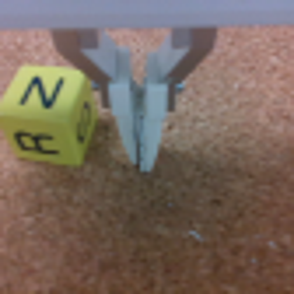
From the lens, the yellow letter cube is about 16.6 cm away.
